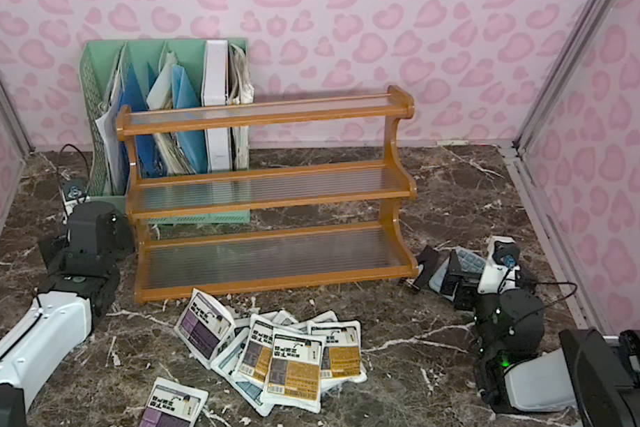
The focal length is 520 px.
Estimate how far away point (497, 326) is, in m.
0.726
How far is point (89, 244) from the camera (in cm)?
68.2
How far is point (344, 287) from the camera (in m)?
1.000
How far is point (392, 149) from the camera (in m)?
0.968
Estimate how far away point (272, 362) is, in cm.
85.5
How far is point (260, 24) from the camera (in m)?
1.045
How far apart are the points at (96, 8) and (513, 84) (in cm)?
89.7
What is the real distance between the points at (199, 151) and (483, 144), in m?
0.699
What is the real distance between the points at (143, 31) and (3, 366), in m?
0.744
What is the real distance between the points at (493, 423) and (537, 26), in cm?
75.2
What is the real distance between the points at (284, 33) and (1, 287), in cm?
74.9
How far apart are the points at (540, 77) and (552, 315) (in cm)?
51.4
